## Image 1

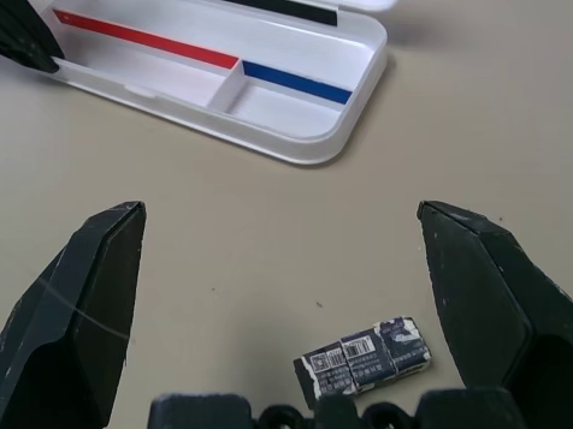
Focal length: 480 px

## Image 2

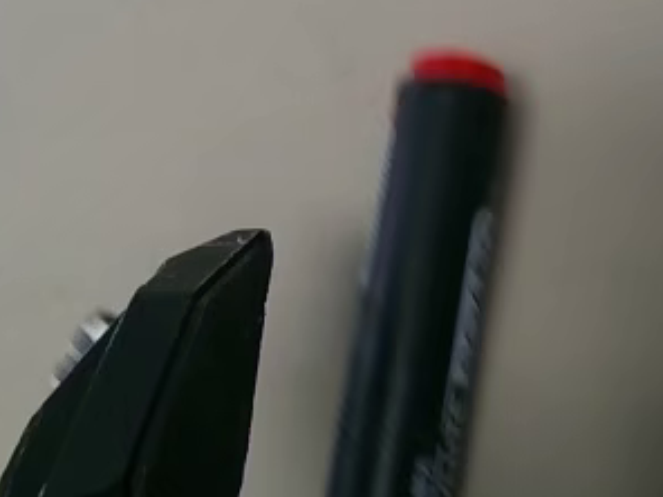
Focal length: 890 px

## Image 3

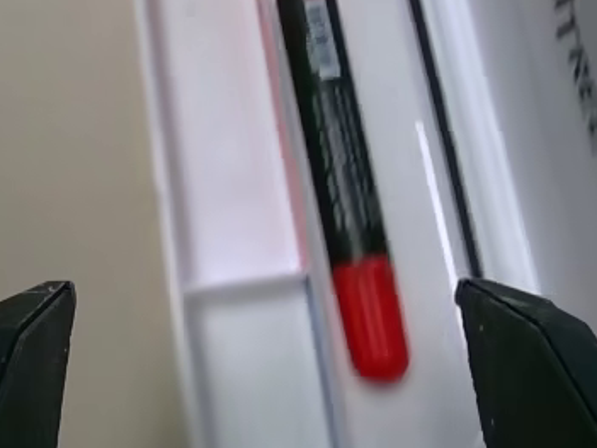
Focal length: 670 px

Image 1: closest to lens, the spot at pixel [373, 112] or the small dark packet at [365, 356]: The small dark packet at [365, 356]
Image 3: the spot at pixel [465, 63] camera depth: 194 mm
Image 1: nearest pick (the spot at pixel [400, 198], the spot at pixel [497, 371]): The spot at pixel [497, 371]
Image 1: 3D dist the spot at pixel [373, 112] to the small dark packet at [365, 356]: 114 mm
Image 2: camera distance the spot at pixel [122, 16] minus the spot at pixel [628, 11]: 22 mm
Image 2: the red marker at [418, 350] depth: 128 mm
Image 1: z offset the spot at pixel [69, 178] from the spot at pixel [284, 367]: 48 mm
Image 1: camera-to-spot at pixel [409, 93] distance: 221 mm
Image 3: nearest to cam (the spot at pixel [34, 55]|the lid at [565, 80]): The lid at [565, 80]
